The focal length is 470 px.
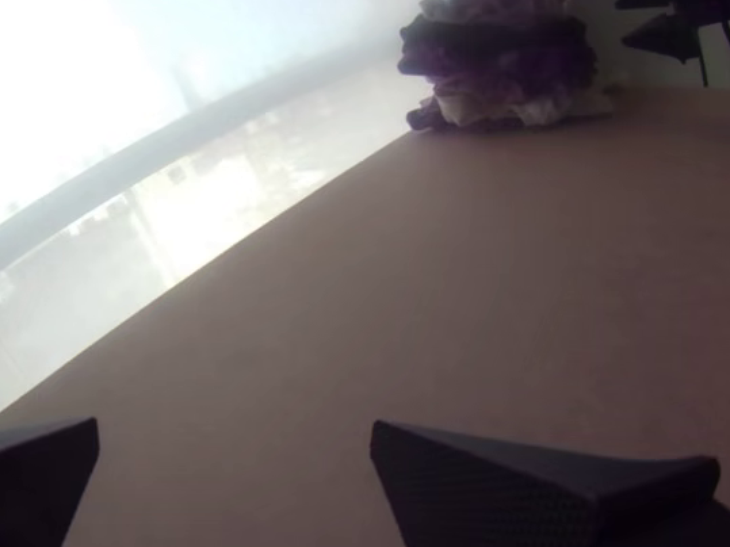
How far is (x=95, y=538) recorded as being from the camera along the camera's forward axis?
0.193m

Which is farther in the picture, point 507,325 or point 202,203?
point 202,203

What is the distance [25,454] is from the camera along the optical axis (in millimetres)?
59

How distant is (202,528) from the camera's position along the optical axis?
0.192 m

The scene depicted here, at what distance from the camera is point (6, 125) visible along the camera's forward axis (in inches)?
18.85

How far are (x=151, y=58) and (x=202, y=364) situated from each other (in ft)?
1.777

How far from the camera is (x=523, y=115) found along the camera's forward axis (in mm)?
607

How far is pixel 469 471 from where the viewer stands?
73 millimetres

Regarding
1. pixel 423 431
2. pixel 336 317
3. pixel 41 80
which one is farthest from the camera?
pixel 41 80

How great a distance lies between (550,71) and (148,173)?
605mm

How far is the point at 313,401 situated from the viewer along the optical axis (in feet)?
0.844

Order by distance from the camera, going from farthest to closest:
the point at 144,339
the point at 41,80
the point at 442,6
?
the point at 442,6 > the point at 41,80 > the point at 144,339

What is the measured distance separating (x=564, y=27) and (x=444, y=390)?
2.107 feet

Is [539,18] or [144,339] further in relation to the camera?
[539,18]

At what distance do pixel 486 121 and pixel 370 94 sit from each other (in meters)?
0.355

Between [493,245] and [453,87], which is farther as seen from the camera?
[453,87]

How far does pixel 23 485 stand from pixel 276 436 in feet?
0.623

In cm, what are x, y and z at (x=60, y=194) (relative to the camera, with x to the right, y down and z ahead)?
(-41.5, -12.1, 54.5)

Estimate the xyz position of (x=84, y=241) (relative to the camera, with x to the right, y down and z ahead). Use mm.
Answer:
(-392, -52, 577)

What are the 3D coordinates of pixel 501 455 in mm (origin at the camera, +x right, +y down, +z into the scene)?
(23, 28, 69)

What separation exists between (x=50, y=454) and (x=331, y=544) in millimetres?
140

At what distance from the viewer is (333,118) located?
885 millimetres

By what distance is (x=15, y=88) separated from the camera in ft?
1.581
